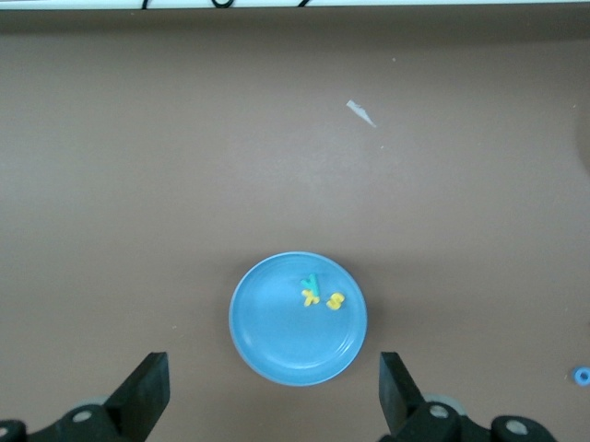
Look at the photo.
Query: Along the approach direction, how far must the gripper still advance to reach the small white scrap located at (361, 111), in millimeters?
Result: approximately 370 millimeters
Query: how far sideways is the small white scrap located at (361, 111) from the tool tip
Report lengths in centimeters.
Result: 10.2 centimeters right
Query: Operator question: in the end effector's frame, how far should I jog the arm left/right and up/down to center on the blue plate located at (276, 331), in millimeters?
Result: 23 millimeters left and 128 millimeters down
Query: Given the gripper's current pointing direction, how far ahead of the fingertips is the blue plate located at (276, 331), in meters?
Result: approximately 0.358 meters
